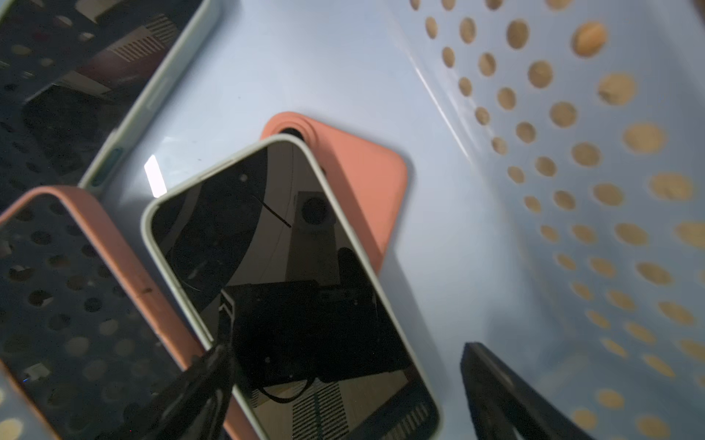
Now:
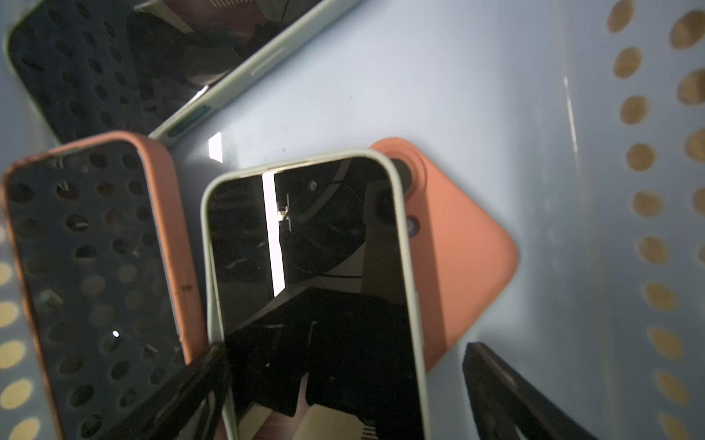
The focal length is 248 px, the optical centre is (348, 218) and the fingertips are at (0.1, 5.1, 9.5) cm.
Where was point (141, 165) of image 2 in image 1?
[72, 219]
